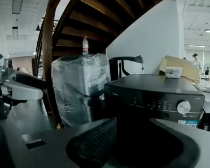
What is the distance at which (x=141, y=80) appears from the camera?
2.026 feet

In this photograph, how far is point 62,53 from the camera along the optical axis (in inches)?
64.63

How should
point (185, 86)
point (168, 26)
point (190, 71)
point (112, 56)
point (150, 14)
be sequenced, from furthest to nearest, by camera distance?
point (112, 56) > point (150, 14) > point (168, 26) > point (190, 71) > point (185, 86)

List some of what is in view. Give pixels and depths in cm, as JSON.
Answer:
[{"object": "washing machine", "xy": [152, 92], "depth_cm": 37.1}]

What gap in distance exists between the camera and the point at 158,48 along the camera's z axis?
1.372 metres

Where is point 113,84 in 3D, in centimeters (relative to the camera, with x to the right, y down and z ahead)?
(5.7, 0.2, 57.4)

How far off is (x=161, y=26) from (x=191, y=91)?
166.6cm

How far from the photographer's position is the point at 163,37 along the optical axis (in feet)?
4.144

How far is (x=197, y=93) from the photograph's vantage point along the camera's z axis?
24.3cm

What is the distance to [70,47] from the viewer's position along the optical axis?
62.97 inches

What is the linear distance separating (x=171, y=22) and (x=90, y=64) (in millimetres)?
1749

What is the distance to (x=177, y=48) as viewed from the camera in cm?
115.9

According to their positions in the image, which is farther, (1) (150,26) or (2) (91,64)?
(1) (150,26)

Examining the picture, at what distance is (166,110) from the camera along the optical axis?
33.8cm

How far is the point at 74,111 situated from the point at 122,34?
181.6 centimetres

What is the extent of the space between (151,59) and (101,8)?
1.329 metres

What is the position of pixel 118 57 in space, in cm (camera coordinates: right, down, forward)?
(23.2, -47.7, 145.9)

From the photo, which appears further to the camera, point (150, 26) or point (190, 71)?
point (150, 26)
